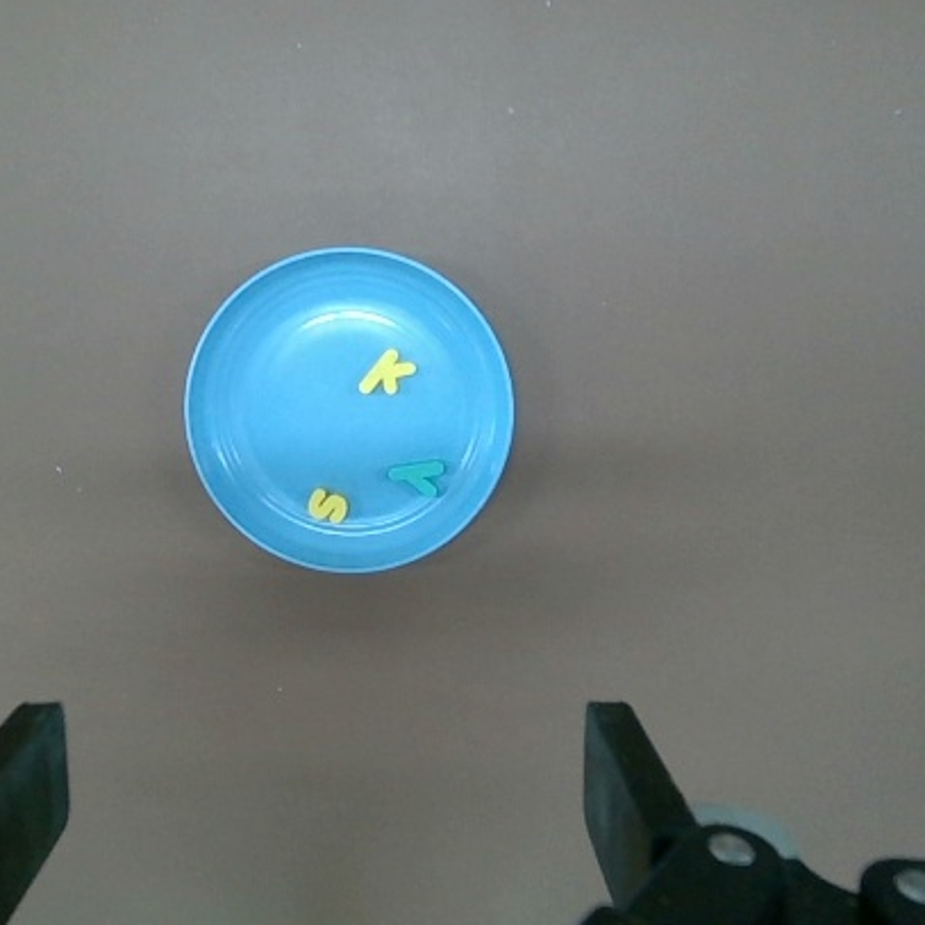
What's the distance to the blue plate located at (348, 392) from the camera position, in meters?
0.545
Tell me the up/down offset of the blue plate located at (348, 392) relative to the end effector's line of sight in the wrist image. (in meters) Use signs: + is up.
+0.027
